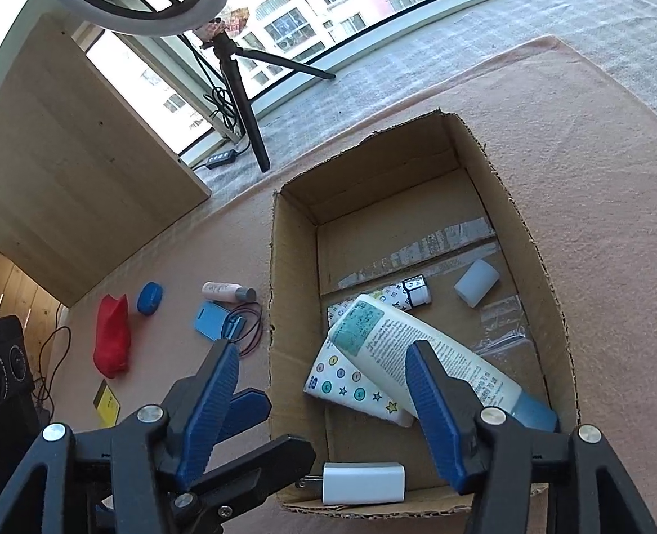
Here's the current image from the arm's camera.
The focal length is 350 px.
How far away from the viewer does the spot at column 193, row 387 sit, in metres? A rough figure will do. about 0.09 metres
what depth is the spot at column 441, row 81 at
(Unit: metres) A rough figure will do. about 0.35 metres
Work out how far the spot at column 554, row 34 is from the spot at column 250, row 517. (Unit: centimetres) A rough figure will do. about 60 centimetres
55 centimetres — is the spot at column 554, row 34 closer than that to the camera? yes
